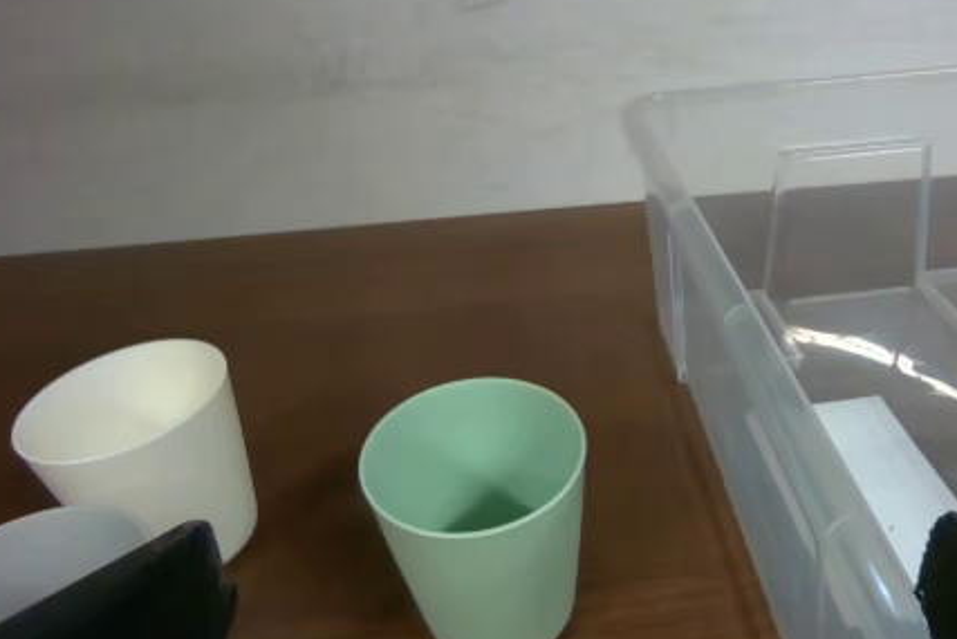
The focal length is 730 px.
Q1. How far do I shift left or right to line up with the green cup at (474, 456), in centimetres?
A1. 4.3 to the left

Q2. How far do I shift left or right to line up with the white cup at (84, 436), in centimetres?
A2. 21.0 to the left

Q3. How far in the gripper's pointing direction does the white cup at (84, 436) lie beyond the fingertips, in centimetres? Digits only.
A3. 17.7

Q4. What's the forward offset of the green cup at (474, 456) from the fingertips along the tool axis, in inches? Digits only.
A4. 6.4

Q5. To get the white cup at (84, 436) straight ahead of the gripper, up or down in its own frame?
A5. down

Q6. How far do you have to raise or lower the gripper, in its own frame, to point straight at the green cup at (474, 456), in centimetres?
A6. 11.2 down

